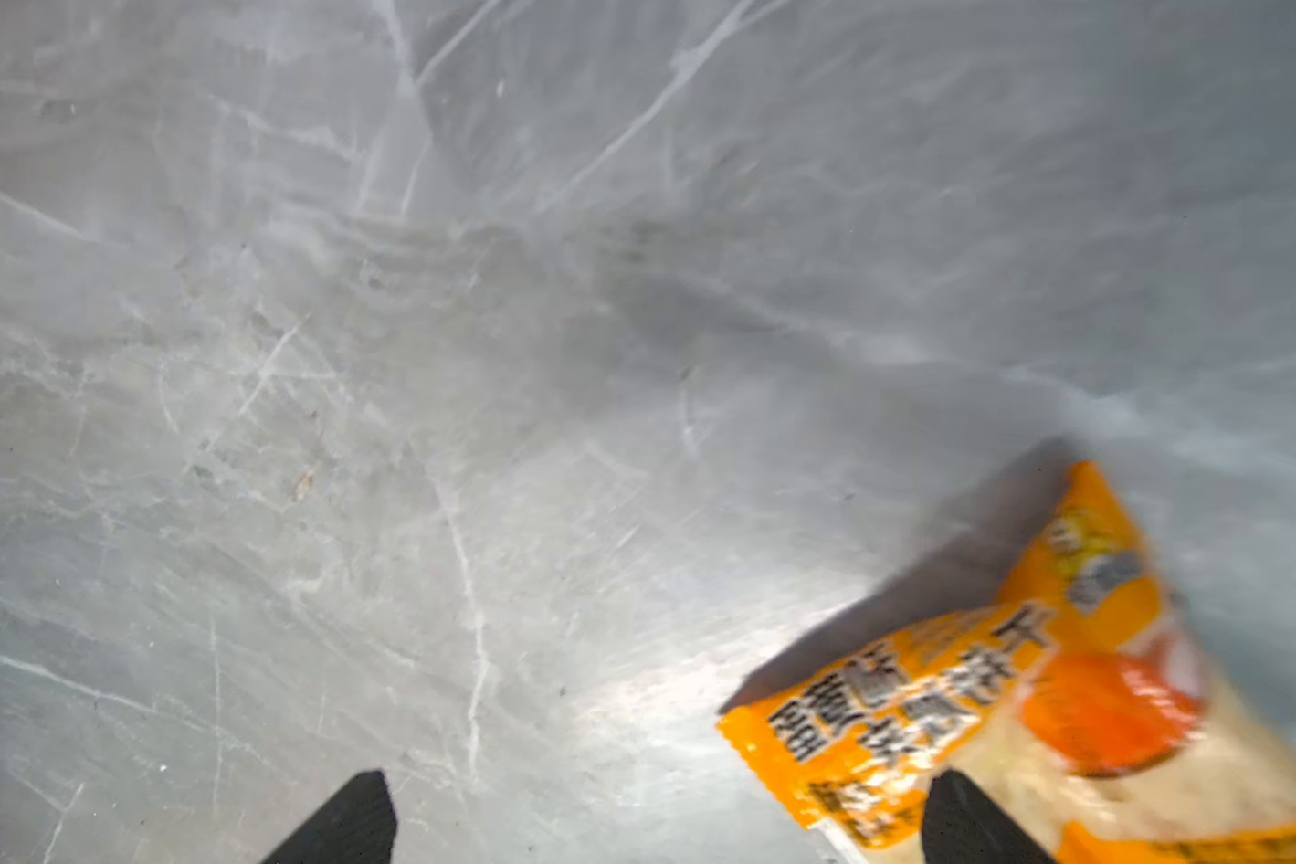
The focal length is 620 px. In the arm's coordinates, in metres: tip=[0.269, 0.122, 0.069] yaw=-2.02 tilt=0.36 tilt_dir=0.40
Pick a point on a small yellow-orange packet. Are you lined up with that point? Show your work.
Small yellow-orange packet: pixel (1063, 691)
Going straight down, the gripper lands at: (726, 622)
Error right in the picture ≈ 0.067 m
Error up in the picture ≈ 0.006 m, after correcting for the viewing angle (in raw pixels, the point is below the landing spot)
Picture right, in the arm's axes = (cos(yaw), sin(yaw)) = (cos(-2.02), sin(-2.02)) = (-0.434, -0.901)
Picture up, in the arm's axes = (-sin(yaw), cos(yaw)) = (0.901, -0.434)
Move = error right * picture right + error up * picture up = 0.067 * (-0.434, -0.901) + 0.006 * (0.901, -0.434) = (-0.024, -0.063) m
New position = tip + move = (0.269, 0.122) + (-0.024, -0.063) = (0.245, 0.059) m
Distance to move = sqrt((-0.024)^2 + (-0.063)^2) = 0.067 m
Lined up (within 0.02 m)? 0.067 >= 0.02, so no
